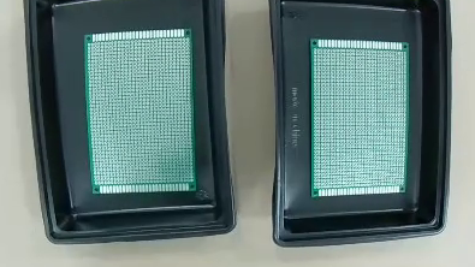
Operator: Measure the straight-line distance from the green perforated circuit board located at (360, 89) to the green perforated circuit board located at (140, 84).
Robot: 16.5 centimetres
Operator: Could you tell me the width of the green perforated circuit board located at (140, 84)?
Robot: 8.0 centimetres
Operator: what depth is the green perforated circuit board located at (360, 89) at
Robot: 31.7 centimetres
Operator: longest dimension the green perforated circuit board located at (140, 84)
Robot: 12.0 centimetres
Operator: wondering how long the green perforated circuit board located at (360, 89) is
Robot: 12.0 centimetres
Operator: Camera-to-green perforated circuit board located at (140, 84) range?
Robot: 30.5 centimetres
